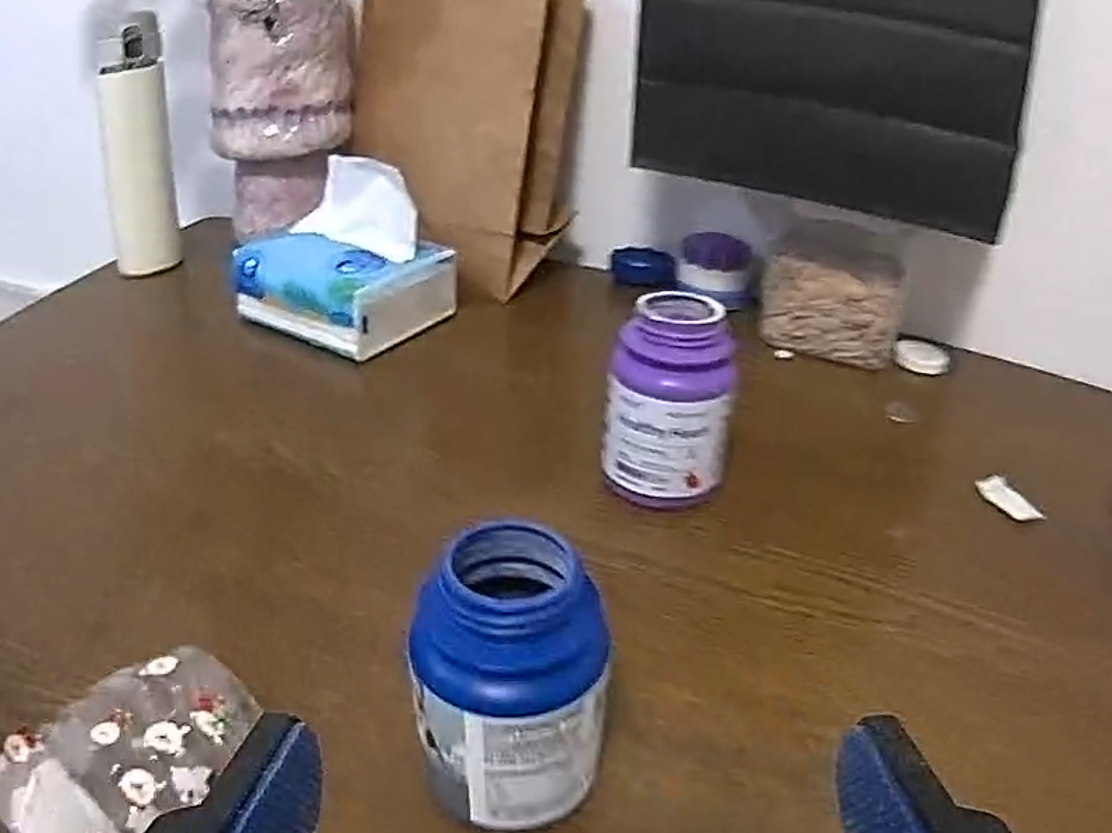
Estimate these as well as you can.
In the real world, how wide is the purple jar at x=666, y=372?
5.9 centimeters
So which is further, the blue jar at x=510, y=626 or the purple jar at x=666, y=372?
the purple jar
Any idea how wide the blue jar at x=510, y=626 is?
5.8 centimeters
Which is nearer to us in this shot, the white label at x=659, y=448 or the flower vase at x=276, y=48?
the white label
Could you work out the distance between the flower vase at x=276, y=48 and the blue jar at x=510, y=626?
58.9 centimeters
